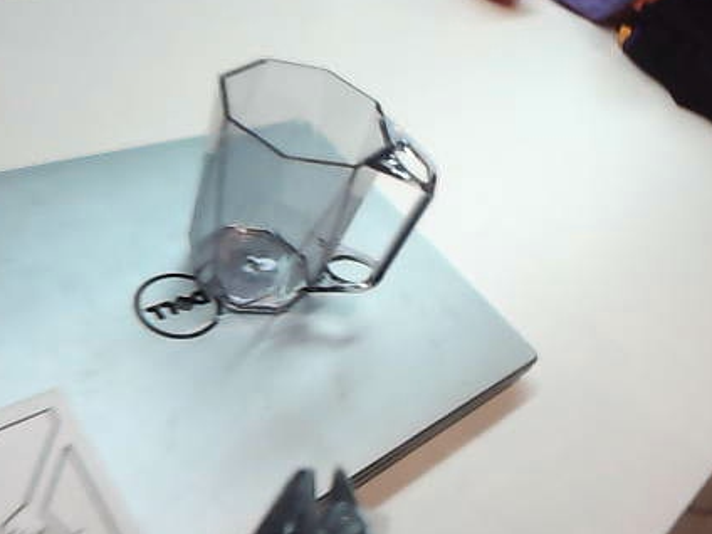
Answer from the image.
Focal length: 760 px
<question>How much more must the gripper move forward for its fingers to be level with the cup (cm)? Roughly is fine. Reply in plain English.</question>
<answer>Along the gripper's pointing direction, the cup lies ahead of the fingertips by 28 centimetres.</answer>
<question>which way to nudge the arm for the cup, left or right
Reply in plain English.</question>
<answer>For alignment with the cup, the direction of travel is left.</answer>
